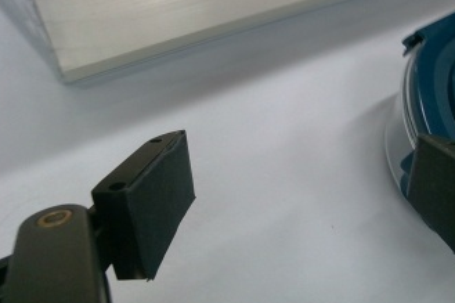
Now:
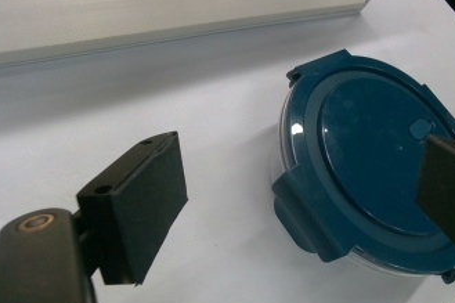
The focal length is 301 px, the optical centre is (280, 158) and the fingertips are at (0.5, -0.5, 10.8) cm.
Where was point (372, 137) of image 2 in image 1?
out of view
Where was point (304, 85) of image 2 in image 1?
[429, 49]
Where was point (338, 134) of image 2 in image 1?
out of view
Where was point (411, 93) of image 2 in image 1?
out of view
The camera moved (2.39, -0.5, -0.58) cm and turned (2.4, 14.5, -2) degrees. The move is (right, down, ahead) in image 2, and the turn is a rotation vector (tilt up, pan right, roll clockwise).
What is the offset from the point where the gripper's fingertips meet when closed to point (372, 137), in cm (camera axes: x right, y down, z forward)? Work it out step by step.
Match in image 1: out of view, so can't triangulate
Depth by eye ≈ 18.1 cm
Right of the camera = (x - centre x) × depth / focal length = (372 - 280) × 18.1 / 301 = 5.5 cm
Down from the camera = (y - centre y) × depth / focal length = (137 - 158) × 18.1 / 301 = -1.3 cm
Offset = (right, down, depth) - fingertips = (5.5, -1.3, 18.1) - (0.5, -0.5, 10.8) = (5.0, -0.8, 7.3) cm
Is that point where the fingertips would close? no
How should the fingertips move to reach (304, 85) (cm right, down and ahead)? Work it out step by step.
Match in image 1: (429, 49)
Lens distortion: small
With the camera's turn undone = (429, 49) rotated by (-2.4, -14.5, 2) degrees = (345, 75)
Disparity in x = 345 - 304 = 41 px
Pixels from centre = 345 - 280 = 65 px
Depth = (focal length × move right - pixels from centre × move ahead) / disparity = (301 × 2.39 - 65 × (-0.58)) / 41 = (719.39 - (-37.7)) / 41 = 757.09 / 41 = 18.5 cm
Right of the camera = (x - centre x) × depth / focal length = (304 - 280) × 18.5 / 301 = 1.5 cm
Down from the camera = (y - centre y) × depth / focal length = (85 - 158) × 18.5 / 301 = -4.5 cm
Offset = (right, down, depth) - fingertips = (1.5, -4.5, 18.5) - (0.5, -0.5, 10.8) = (1.0, -4.0, 7.7) cm
Is that point where the fingertips would close? no
